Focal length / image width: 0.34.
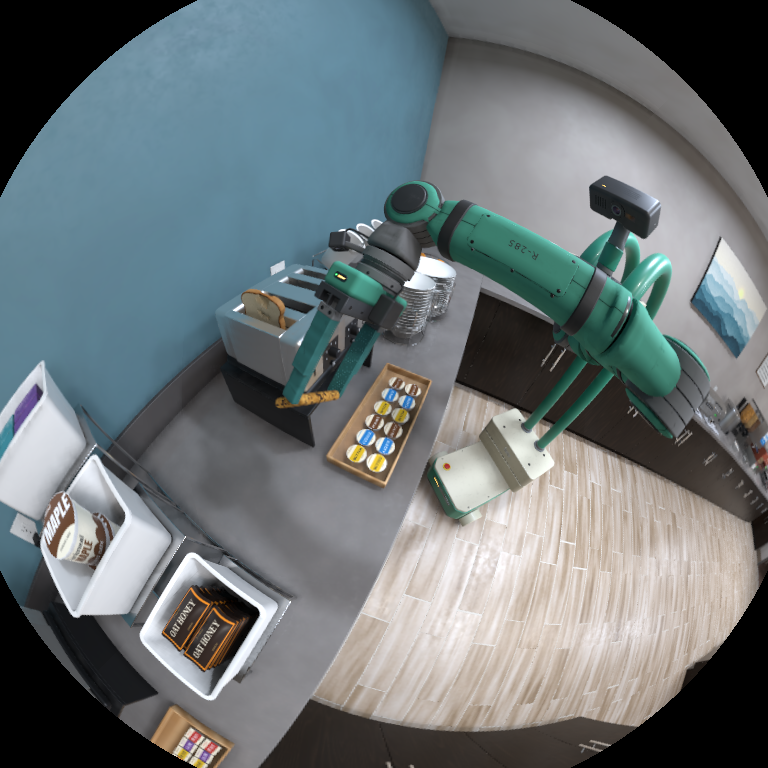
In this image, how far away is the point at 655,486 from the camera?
1528mm

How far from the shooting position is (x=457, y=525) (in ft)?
4.35

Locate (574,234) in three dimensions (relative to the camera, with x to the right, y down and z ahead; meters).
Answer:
(1.463, -1.148, 1.356)

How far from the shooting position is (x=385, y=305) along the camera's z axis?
0.931 ft

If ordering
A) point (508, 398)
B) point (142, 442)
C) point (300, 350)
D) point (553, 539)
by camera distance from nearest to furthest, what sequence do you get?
point (300, 350), point (142, 442), point (553, 539), point (508, 398)

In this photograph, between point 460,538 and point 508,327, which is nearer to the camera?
point 460,538

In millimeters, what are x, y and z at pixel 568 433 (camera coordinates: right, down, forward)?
(1693, 454, 1912)

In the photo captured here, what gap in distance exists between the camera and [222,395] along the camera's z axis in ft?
2.14

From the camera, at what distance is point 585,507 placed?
1418 mm

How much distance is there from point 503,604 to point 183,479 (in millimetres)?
1650

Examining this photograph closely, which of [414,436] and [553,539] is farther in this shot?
[553,539]

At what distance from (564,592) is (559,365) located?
159.4 cm

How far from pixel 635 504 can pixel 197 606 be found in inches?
119.31

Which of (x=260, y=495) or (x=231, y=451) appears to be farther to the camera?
(x=231, y=451)

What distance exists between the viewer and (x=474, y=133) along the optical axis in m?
1.16

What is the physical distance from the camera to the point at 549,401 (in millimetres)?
1150

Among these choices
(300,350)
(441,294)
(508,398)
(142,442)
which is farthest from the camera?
(508,398)

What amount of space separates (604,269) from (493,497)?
124.9cm

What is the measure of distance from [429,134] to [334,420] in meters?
2.15

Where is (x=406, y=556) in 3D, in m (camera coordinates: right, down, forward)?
(0.122, 0.937, 1.179)

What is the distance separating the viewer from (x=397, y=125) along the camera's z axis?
0.91 meters

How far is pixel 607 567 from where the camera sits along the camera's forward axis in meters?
1.05

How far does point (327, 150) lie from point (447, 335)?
88.2 centimetres
